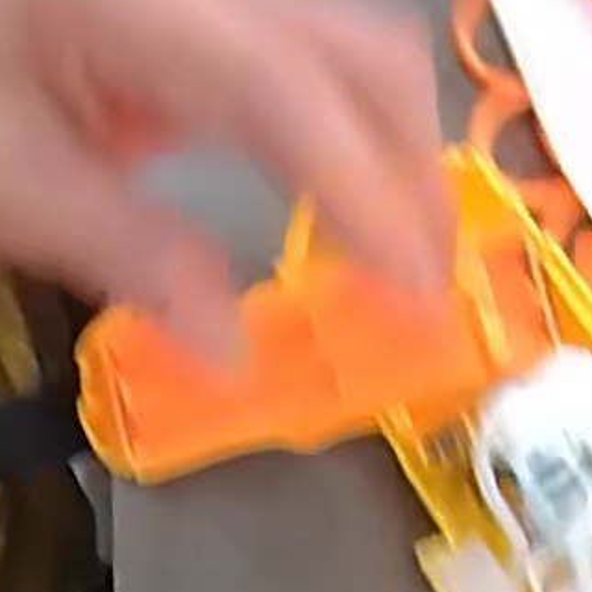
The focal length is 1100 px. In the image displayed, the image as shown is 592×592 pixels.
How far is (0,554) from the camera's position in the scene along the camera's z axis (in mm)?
354

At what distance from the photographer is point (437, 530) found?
0.267 metres

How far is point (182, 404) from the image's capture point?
0.272 meters

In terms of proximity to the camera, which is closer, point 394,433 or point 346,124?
point 346,124

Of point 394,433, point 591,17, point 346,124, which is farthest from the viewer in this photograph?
point 591,17

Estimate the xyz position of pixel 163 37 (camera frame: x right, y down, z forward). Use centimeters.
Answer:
(-2.1, -4.1, 17.8)

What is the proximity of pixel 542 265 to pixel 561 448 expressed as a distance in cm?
4.5

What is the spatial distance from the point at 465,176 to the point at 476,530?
88mm

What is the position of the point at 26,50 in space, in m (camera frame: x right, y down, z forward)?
(-0.045, -0.041, 0.182)

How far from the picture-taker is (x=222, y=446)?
0.274 meters

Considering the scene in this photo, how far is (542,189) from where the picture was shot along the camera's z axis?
312 millimetres

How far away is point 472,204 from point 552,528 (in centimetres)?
8.1

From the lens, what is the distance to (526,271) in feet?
0.891

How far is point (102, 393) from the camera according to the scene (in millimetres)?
275

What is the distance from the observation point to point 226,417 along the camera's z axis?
0.272 metres

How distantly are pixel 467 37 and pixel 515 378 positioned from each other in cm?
10.9

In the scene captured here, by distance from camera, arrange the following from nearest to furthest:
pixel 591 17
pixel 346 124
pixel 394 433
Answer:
pixel 346 124, pixel 394 433, pixel 591 17

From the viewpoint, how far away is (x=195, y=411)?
0.272m

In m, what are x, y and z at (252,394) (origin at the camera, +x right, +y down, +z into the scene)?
(-0.011, 0.025, 0.272)

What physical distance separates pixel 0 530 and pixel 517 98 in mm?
210

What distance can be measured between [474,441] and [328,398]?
0.037 m

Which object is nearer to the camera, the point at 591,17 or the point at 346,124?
the point at 346,124
